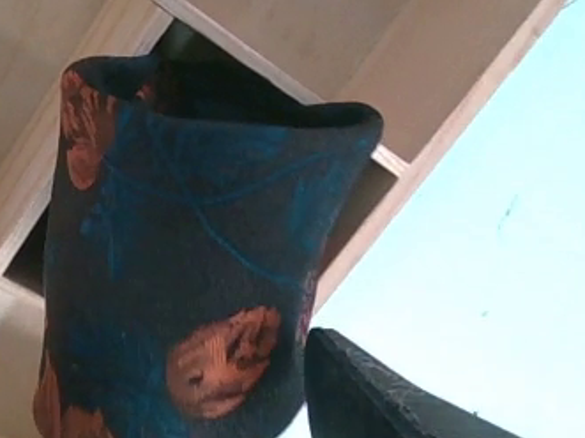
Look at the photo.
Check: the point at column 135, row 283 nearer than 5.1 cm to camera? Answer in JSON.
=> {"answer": false}
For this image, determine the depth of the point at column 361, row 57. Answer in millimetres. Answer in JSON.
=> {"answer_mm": 238}
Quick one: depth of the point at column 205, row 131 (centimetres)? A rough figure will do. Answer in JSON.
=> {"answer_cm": 12}
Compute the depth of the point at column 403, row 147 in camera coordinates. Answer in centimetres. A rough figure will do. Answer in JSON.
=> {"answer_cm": 20}
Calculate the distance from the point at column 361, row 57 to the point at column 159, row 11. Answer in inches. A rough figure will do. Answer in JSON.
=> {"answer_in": 4}
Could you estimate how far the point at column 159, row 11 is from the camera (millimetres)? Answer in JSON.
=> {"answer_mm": 162}
